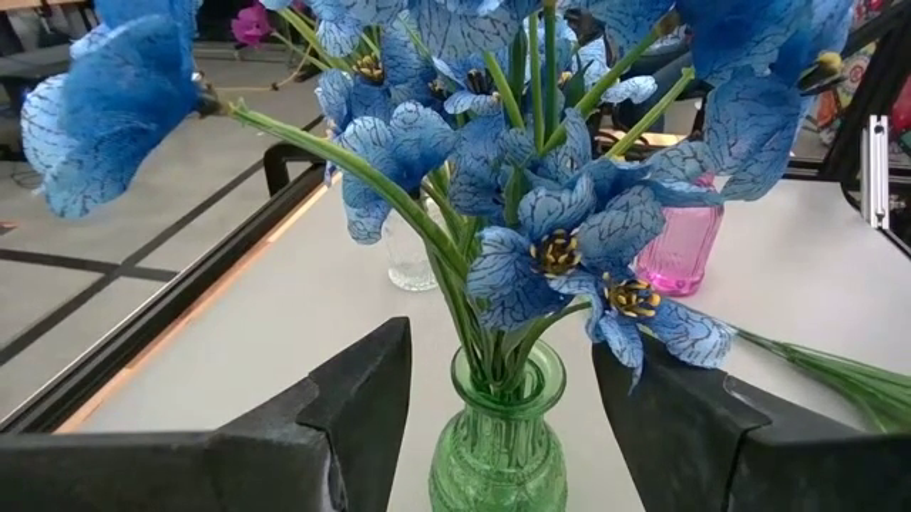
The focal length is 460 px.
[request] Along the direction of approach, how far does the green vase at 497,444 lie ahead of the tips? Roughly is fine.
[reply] 71 mm
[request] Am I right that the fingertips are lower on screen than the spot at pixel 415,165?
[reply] yes
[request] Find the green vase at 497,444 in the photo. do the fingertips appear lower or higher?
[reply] higher
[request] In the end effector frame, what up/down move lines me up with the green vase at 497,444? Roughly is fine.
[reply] 94 mm down
